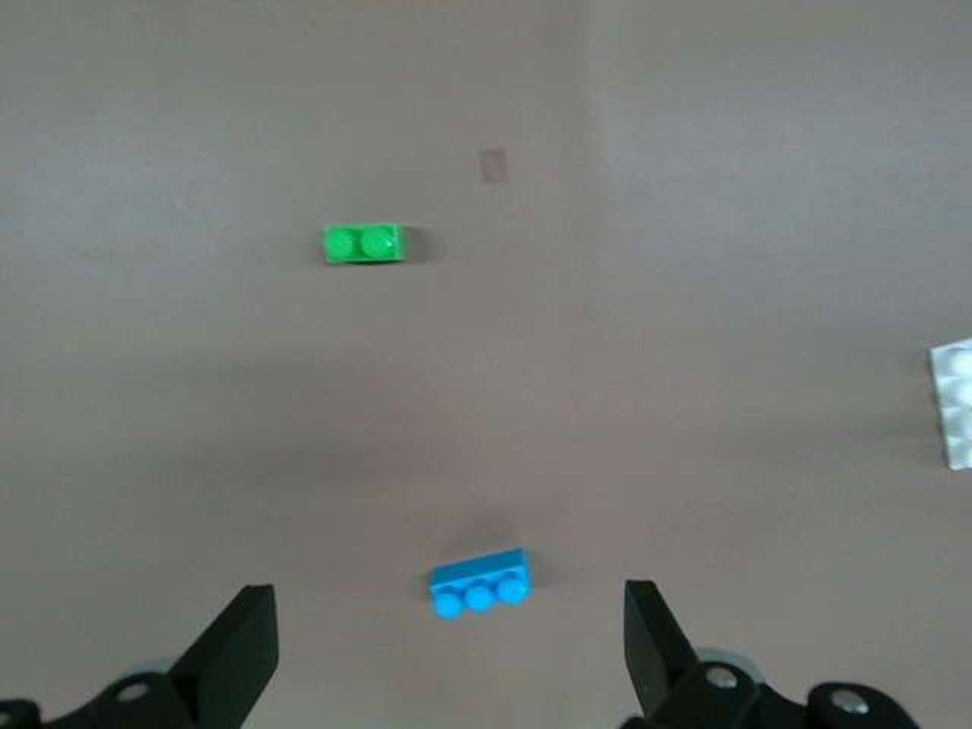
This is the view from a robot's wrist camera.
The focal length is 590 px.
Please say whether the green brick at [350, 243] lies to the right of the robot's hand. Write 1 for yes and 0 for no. 0
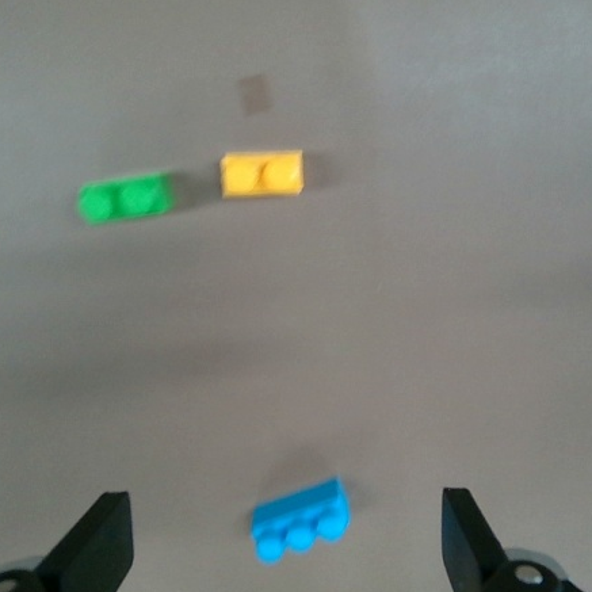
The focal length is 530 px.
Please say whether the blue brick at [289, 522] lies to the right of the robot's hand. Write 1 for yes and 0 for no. 0
